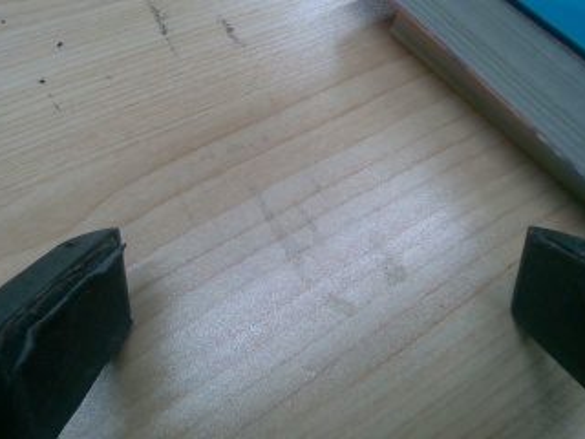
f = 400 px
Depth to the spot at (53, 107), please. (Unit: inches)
4.9 in

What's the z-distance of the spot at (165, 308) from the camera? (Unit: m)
0.097 m

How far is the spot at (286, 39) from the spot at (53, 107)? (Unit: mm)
81 mm

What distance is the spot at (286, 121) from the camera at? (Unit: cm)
12.3 cm

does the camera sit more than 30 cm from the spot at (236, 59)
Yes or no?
no

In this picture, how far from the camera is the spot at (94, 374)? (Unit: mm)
71 mm

